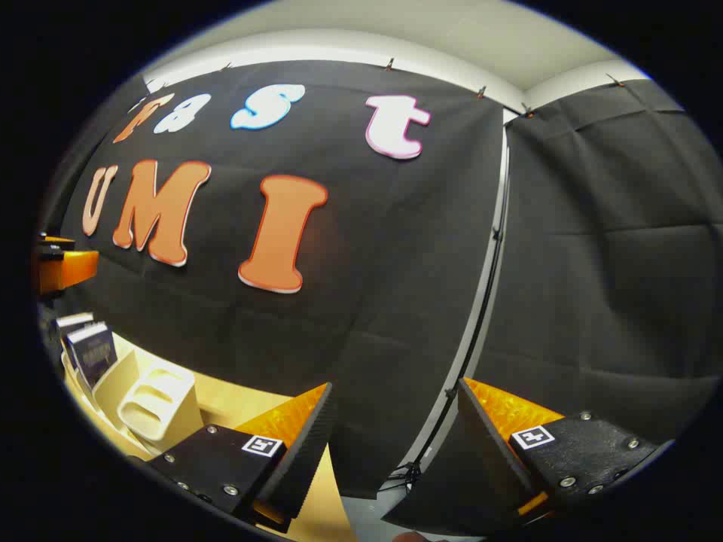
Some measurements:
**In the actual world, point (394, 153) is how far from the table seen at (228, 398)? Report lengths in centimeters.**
88.6 cm

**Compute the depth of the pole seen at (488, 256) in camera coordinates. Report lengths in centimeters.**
58.4 cm

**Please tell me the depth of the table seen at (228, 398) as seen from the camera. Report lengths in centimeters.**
52.5 cm

